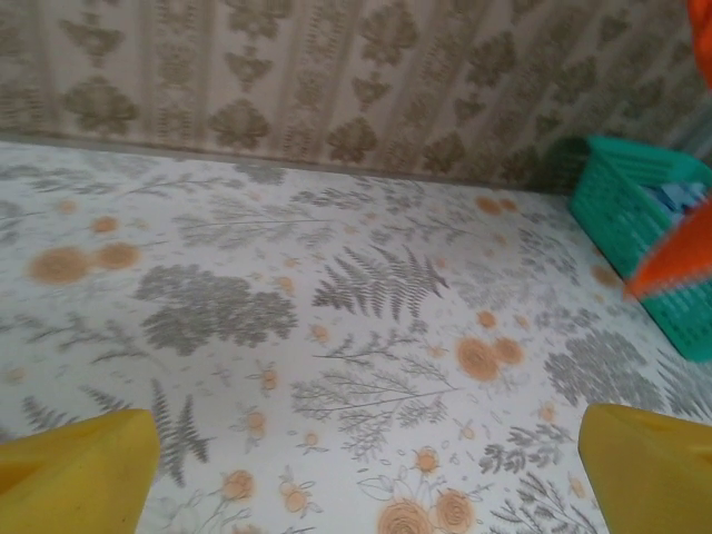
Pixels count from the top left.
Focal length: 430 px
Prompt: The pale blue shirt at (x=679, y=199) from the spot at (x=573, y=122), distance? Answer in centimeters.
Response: About 19.3 cm, straight-line.

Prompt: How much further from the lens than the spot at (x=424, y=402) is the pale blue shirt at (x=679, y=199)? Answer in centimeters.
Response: It's 27.1 cm deeper.

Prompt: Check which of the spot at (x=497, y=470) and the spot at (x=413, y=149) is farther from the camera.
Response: I think the spot at (x=413, y=149).

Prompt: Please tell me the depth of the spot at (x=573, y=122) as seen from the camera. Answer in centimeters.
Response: Somewhere near 63.3 cm.

